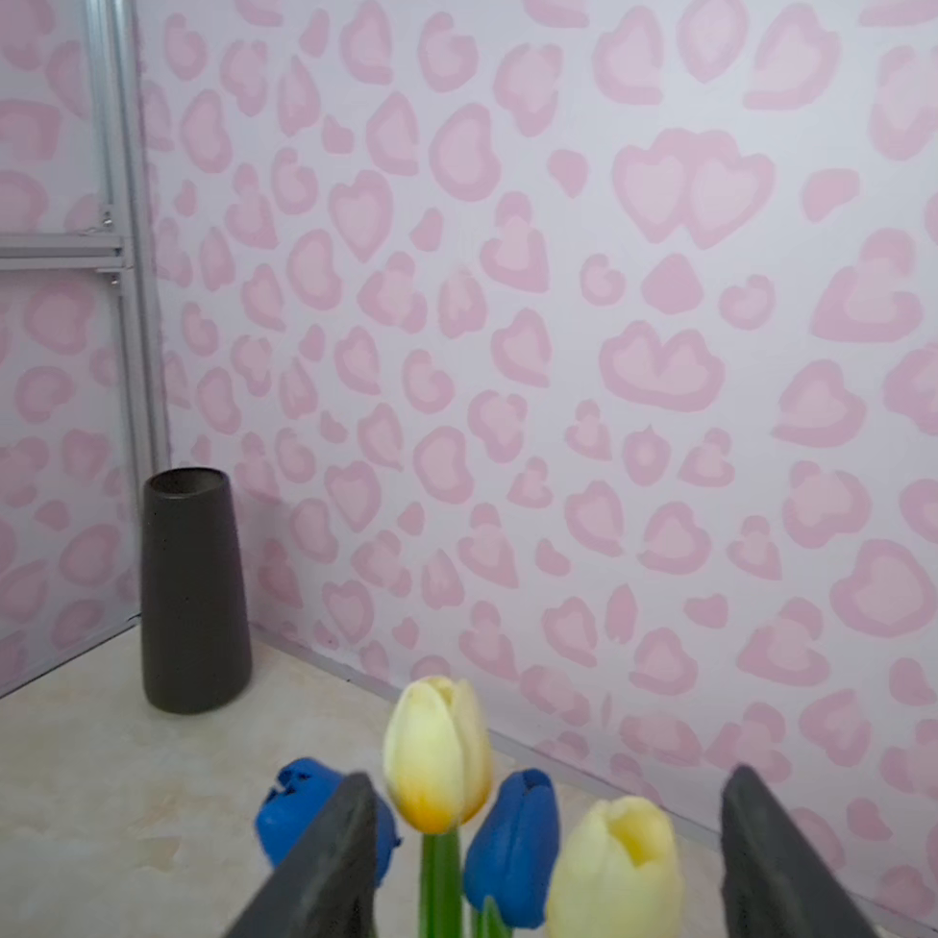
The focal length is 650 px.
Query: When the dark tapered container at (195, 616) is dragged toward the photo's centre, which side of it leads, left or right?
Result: right
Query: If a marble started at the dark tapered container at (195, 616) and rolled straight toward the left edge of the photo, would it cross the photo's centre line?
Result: no
